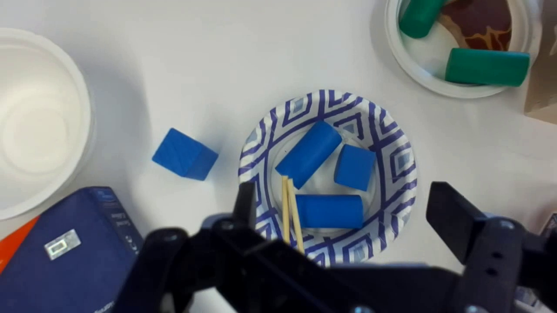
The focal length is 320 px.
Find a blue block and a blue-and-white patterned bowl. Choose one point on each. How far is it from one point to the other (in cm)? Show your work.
Blue block: pixel (182, 155), depth: about 24.0 cm
Blue-and-white patterned bowl: pixel (368, 128), depth: about 26.6 cm
Offset in the image plane: about 14.8 cm
Depth offset = 26.6 - 24.0 = 2.6 cm
Straight-line distance = sqrt(offset in the image plane^2 + depth offset^2) = sqrt(14.8^2 + 2.6^2) = 15.0 cm
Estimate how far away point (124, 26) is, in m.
0.312
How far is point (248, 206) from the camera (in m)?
0.132
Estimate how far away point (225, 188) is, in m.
0.294
